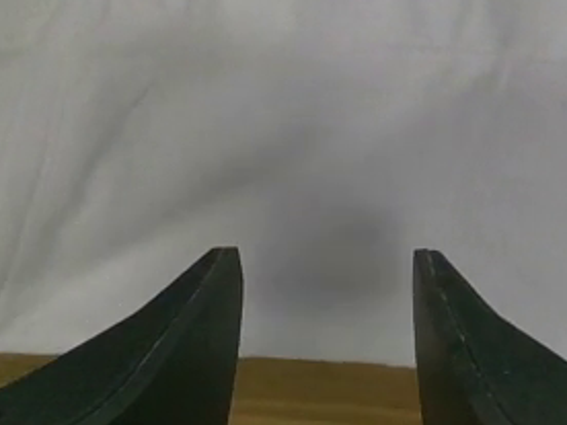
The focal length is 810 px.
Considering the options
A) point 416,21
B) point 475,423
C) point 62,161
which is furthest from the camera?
point 62,161

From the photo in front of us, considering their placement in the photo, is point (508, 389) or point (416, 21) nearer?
point (508, 389)

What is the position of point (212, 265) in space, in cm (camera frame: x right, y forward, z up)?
(-1.2, 13.7, -0.9)

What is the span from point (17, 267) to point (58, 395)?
0.114 metres

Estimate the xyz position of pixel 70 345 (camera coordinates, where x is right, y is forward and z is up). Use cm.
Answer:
(-5.1, 20.1, -3.2)

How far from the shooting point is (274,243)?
0.186 m

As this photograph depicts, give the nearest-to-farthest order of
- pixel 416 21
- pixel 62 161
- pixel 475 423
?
pixel 475 423, pixel 416 21, pixel 62 161

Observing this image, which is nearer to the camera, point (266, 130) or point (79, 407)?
point (79, 407)

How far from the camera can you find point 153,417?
89 mm

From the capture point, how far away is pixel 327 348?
0.199m

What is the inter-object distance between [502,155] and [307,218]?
4.6 cm

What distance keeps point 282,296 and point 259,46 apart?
0.061 metres

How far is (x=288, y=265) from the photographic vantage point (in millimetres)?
188

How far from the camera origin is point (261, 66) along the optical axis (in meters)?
0.166

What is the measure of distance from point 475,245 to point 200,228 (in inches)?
2.47

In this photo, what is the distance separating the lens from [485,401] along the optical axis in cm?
7.9

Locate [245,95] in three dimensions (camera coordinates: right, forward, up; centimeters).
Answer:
(-0.8, 16.9, 2.5)

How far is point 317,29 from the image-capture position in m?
0.161

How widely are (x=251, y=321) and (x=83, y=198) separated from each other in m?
0.049

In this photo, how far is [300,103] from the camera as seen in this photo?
0.554 ft

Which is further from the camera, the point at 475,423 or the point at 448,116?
the point at 448,116

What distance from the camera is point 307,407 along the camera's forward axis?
208 millimetres

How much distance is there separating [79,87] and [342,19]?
5.7cm
